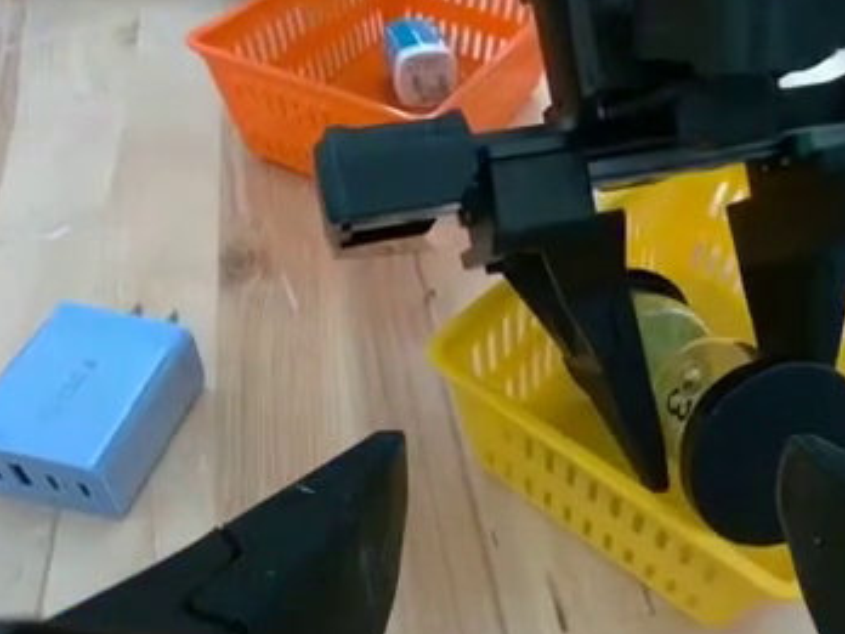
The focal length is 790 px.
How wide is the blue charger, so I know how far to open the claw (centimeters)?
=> roughly 5.1cm
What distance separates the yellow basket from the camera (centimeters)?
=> roughly 20.8cm
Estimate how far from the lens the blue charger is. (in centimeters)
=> roughly 22.3cm
